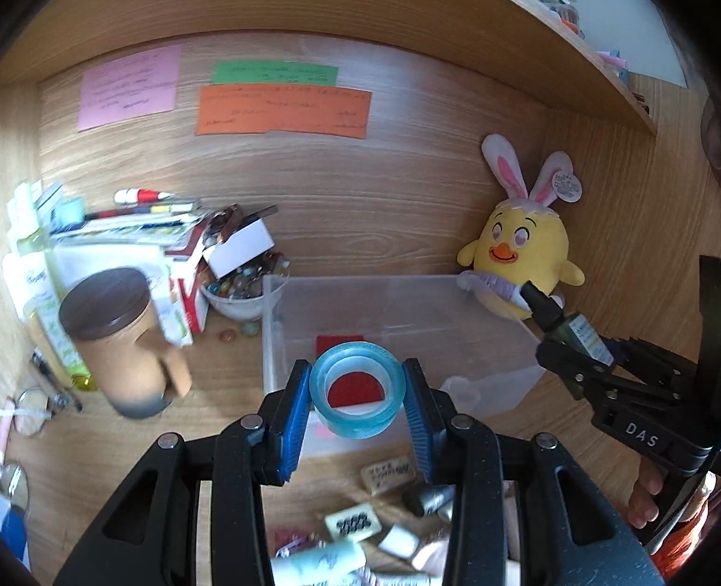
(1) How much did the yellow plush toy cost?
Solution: The photo can't tell.
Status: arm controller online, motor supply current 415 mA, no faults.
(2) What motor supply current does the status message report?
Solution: 415 mA
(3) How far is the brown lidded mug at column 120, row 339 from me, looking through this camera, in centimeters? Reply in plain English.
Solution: 14.4 cm or so.
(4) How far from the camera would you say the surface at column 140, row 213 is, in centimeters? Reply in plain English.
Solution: The camera is 21.9 cm from the surface at column 140, row 213.
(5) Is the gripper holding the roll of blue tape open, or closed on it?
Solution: Closed on the tape.
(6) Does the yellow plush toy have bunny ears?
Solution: Yes, it has pink and white bunny ears.
